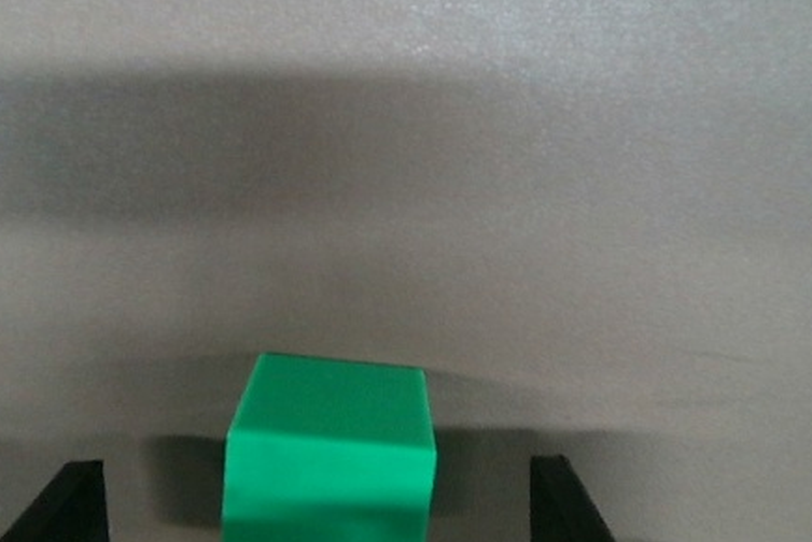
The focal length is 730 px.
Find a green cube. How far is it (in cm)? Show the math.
Location: (331, 453)
Edge pixels: (225, 479), (428, 500)
Apparent size = sqrt((428 - 225)**2 + (500 - 479)**2) = 204 px
Real size ~ 3.4 cm
Distance from the camera = focal length * real size / apparent size = 730 * 3.4 / 204 = 12.2 cm
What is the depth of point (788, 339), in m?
0.147
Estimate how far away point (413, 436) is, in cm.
12.4
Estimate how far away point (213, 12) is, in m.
0.135
